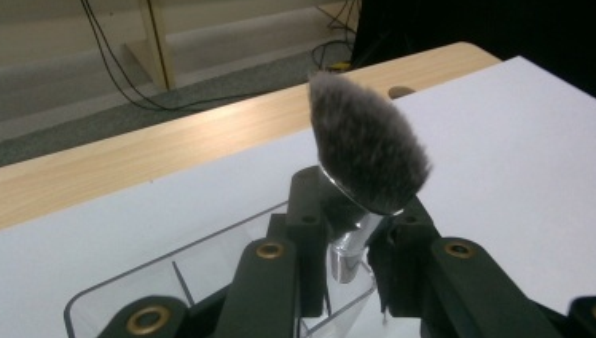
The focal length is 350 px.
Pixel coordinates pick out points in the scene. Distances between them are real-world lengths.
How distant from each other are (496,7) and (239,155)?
112.6 centimetres

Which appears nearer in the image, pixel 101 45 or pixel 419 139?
pixel 419 139

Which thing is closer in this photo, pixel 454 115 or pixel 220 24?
pixel 454 115

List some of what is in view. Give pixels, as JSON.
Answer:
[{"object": "fluffy brush", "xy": [365, 145]}]

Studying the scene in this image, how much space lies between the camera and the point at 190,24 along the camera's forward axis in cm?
137.6

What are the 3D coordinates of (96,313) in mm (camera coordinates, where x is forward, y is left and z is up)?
(147, 84, -60)

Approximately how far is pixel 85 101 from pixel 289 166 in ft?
4.33

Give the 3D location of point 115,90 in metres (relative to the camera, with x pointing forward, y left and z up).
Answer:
(1.424, 0.733, 0.317)

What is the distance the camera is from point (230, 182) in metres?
0.32

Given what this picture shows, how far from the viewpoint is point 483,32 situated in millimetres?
1146

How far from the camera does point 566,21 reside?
910mm

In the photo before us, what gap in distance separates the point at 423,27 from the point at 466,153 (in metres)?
1.19

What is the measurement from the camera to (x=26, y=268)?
0.824 feet

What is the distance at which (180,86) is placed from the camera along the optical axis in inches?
61.13

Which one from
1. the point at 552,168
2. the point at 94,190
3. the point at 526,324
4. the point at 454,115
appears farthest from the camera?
the point at 454,115

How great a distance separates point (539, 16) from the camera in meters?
0.97

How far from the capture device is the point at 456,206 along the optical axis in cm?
32.9

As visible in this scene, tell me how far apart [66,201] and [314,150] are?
236 mm
